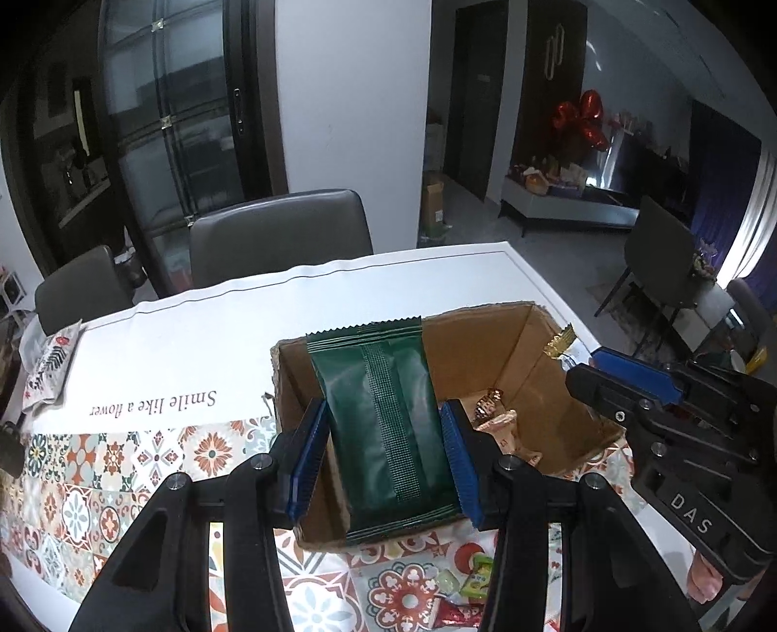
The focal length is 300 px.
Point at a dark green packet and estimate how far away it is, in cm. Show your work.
Location: (370, 369)
Edges: (332, 439), (438, 417)
Size in pixels = √((438 − 332)² + (439 − 417)²) = 108 px
Actual size ≈ 4.3 cm
Distance = focal length × actual size ÷ size in pixels = 300 × 4.3 ÷ 108 = 11.9 cm
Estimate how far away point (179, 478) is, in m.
0.065
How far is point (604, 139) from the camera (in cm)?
155.0
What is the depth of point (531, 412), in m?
0.276
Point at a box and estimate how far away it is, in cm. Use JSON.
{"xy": [432, 218], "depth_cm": 141.3}
